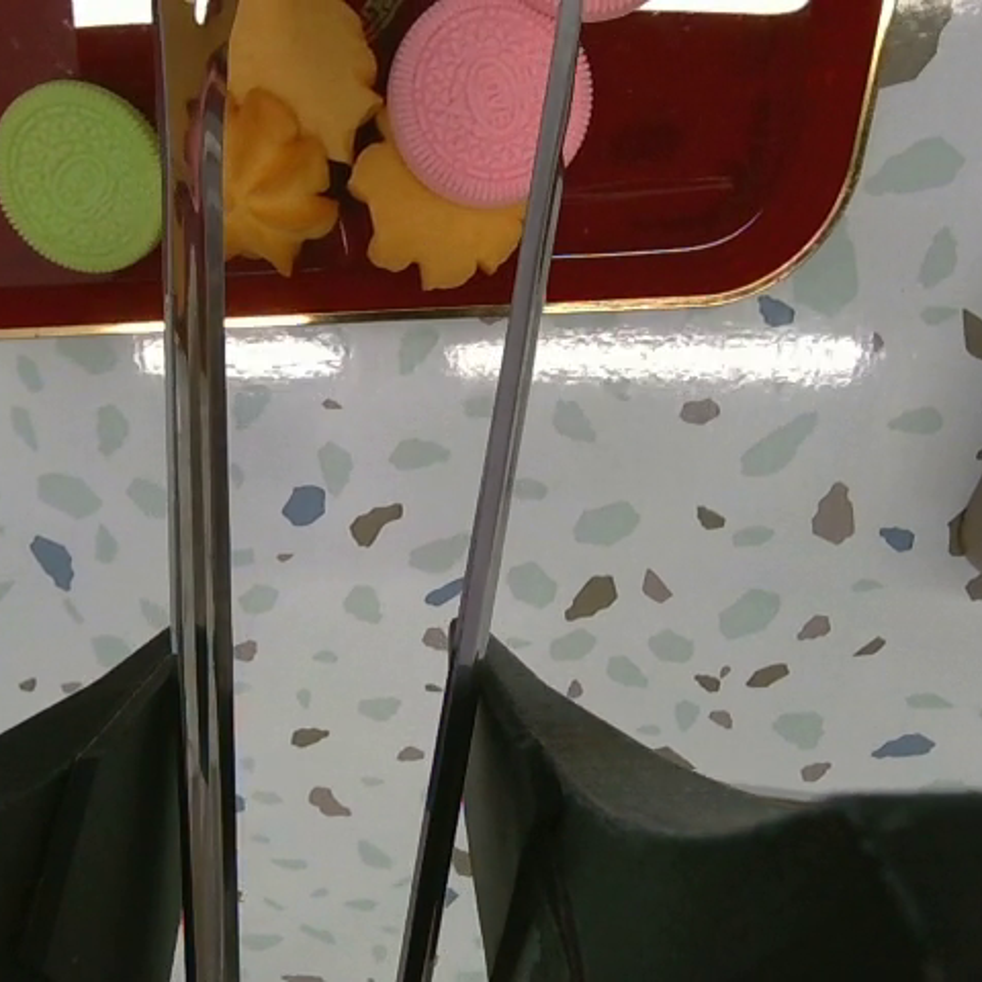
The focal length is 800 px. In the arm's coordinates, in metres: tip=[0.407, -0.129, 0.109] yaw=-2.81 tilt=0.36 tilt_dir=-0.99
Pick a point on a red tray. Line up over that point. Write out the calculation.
Red tray: pixel (731, 144)
Where the gripper would land: (373, 429)
Offset right in the picture ≈ 0.084 m
Offset up in the picture ≈ 0.078 m
Picture right, in the arm's axes = (cos(yaw), sin(yaw)) = (cos(-2.81), sin(-2.81)) = (-0.946, -0.326)
Picture up, in the arm's axes = (-sin(yaw), cos(yaw)) = (0.326, -0.946)
Move = offset right * picture right + offset up * picture up = 0.084 * (-0.946, -0.326) + 0.078 * (0.326, -0.946) = (-0.054, -0.101) m
Goal = tip + move = (0.407, -0.129) + (-0.054, -0.101) = (0.353, -0.230) m
Distance to move = sqrt((-0.054)^2 + (-0.101)^2) = 0.115 m
Lined up before moving (within 0.02 m)? 0.115 >= 0.02, so no
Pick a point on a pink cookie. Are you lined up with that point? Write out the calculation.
Pink cookie: pixel (485, 93)
Where the gripper would land: (373, 429)
Offset right in the picture ≈ 0.025 m
Offset up in the picture ≈ 0.089 m
Picture right, in the arm's axes = (cos(yaw), sin(yaw)) = (cos(-2.81), sin(-2.81)) = (-0.946, -0.326)
Picture up, in the arm's axes = (-sin(yaw), cos(yaw)) = (0.326, -0.946)
Move = offset right * picture right + offset up * picture up = 0.025 * (-0.946, -0.326) + 0.089 * (0.326, -0.946) = (0.005, -0.092) m
Goal = tip + move = (0.407, -0.129) + (0.005, -0.092) = (0.412, -0.221) m
Distance to move = sqrt(0.005^2 + (-0.092)^2) = 0.092 m
Lined up (within 0.02 m)? 0.092 >= 0.02, so no
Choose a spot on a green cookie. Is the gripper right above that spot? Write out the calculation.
Green cookie: pixel (78, 174)
Where the gripper would land: (373, 429)
Offset right in the picture ≈ -0.071 m
Offset up in the picture ≈ 0.069 m
Picture right, in the arm's axes = (cos(yaw), sin(yaw)) = (cos(-2.81), sin(-2.81)) = (-0.946, -0.326)
Picture up, in the arm's axes = (-sin(yaw), cos(yaw)) = (0.326, -0.946)
Move = offset right * picture right + offset up * picture up = -0.071 * (-0.946, -0.326) + 0.069 * (0.326, -0.946) = (0.090, -0.042) m
Goal = tip + move = (0.407, -0.129) + (0.090, -0.042) = (0.497, -0.171) m
Distance to move = sqrt(0.090^2 + (-0.042)^2) = 0.099 m
Lined up (within 0.02 m)? 0.099 >= 0.02, so no
